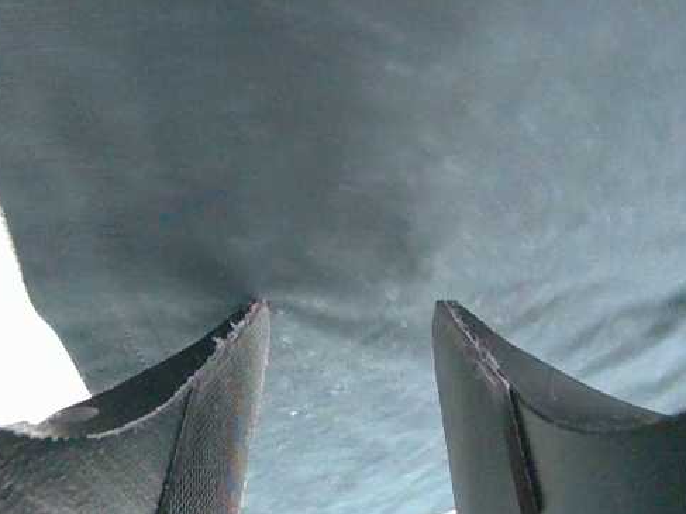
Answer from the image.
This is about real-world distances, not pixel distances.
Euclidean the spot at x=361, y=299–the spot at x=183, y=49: 8.3 cm
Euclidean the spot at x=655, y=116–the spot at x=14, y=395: 17.9 cm
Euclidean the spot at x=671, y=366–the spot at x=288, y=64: 22.9 cm
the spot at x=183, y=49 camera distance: 9.6 cm
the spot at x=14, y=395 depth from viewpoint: 14.3 cm
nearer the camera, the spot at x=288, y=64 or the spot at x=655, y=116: the spot at x=288, y=64
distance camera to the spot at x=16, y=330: 12.8 cm
